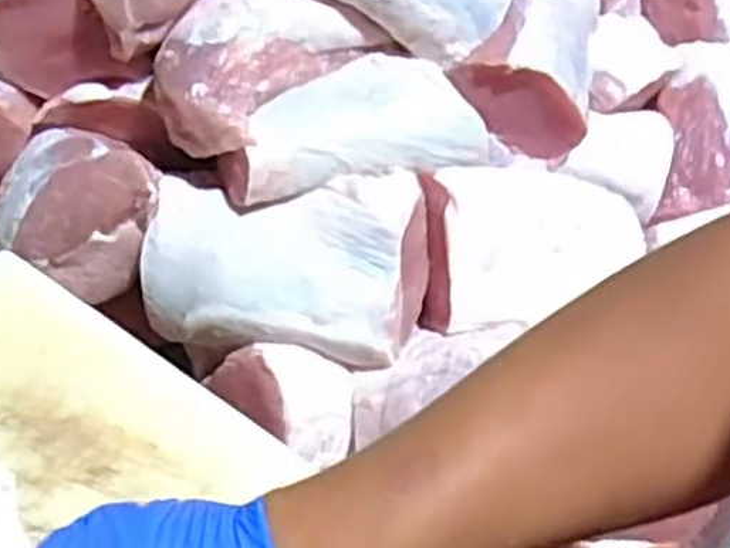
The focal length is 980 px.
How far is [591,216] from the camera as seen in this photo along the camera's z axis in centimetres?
73.2

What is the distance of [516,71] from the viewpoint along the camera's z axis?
673mm

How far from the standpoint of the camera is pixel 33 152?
668 millimetres

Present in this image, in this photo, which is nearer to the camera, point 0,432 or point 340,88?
point 0,432

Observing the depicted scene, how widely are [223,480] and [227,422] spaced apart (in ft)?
0.11

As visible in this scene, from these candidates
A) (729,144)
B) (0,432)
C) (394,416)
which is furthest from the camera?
(729,144)

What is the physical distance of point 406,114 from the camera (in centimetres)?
67.1

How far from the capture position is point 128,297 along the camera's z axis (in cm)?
67.6

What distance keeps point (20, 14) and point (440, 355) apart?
36.2 cm

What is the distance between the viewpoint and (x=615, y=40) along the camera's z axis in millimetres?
808

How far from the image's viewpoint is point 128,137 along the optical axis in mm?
708

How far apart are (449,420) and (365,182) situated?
324mm

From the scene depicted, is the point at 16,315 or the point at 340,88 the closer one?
the point at 16,315

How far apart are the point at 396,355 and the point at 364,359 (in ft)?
0.07

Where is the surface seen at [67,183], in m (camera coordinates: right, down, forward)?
(-0.194, -0.059, 0.627)

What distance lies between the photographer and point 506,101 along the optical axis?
2.265 ft

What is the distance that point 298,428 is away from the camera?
24.21 inches

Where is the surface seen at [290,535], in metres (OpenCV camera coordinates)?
(-0.025, 0.086, 0.324)

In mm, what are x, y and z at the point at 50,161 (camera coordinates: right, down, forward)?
(-214, -77, 656)

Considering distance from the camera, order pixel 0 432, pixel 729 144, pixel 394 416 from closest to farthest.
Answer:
pixel 0 432
pixel 394 416
pixel 729 144

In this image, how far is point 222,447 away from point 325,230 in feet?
0.63

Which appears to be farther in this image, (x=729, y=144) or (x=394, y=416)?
(x=729, y=144)

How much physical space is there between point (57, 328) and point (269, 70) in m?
0.23
